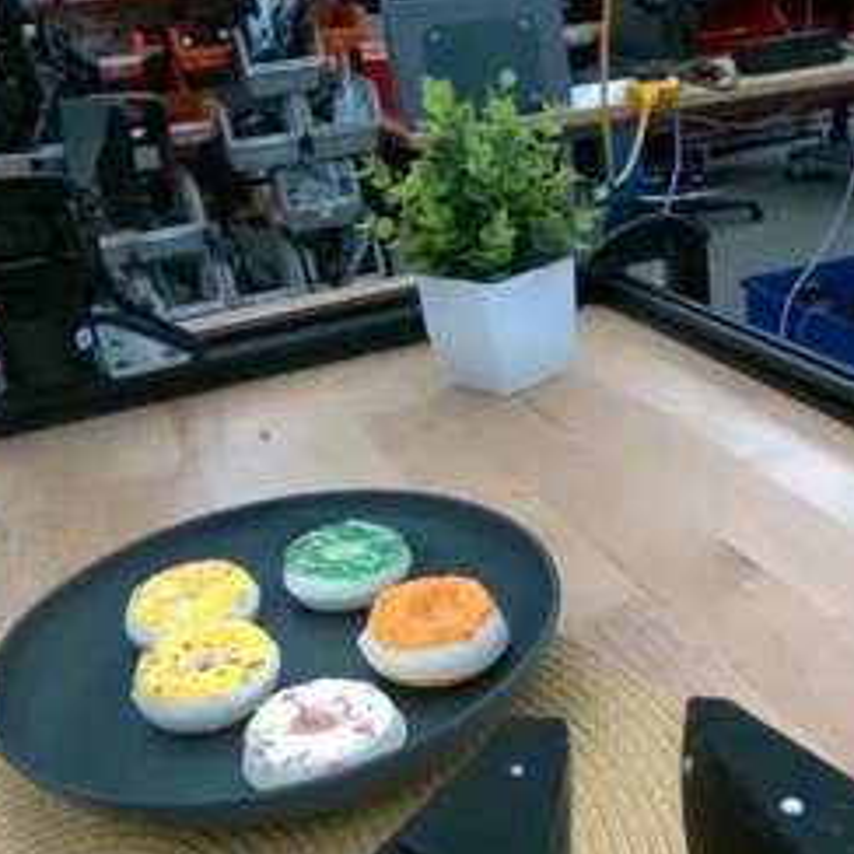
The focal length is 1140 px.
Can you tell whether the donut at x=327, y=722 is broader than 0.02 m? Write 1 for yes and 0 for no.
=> 1
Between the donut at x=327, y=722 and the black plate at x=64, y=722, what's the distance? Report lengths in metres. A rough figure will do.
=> approx 0.10 m
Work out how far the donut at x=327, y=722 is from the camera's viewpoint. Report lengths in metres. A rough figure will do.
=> I'd estimate 0.34 m.
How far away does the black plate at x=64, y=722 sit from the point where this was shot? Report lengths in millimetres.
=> Looks like 371 mm.
